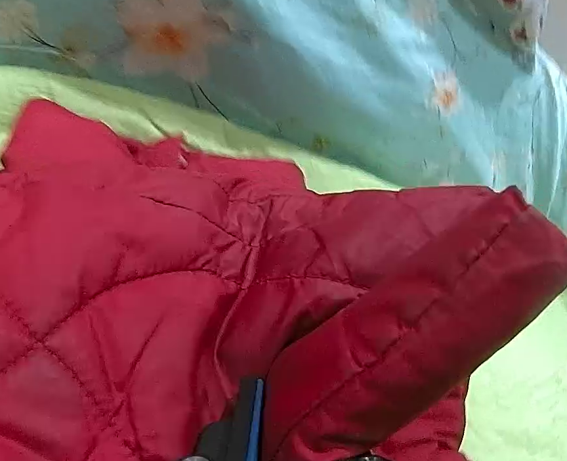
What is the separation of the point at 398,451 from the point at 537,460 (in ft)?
0.74

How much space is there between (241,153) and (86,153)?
0.17 metres

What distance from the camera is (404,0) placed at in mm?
377

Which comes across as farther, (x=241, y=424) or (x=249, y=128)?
(x=249, y=128)

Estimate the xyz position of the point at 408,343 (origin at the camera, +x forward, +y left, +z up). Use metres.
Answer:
(0.069, -0.023, -0.020)

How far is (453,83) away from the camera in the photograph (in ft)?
1.49

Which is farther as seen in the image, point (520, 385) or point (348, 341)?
point (520, 385)

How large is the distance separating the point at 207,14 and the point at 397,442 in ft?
1.18

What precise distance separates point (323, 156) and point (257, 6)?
0.19m

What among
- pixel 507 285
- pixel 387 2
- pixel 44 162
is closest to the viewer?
pixel 507 285

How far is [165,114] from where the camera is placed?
1.194 ft

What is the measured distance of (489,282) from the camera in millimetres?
66

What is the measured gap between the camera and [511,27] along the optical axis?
433mm

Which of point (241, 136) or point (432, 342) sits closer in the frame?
point (432, 342)

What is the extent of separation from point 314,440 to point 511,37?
582 mm

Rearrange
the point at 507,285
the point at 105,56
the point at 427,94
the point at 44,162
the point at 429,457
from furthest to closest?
1. the point at 427,94
2. the point at 105,56
3. the point at 44,162
4. the point at 429,457
5. the point at 507,285

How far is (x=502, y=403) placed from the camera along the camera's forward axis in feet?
1.11

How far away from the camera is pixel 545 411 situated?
36.2cm

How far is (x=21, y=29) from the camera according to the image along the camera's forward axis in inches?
10.79

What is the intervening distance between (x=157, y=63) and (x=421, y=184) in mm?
356

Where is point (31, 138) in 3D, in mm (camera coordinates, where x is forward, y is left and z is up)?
(247, 180, 72)

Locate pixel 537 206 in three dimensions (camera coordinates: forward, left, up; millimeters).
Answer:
(622, -453, 57)

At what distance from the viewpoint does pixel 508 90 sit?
50.6 centimetres
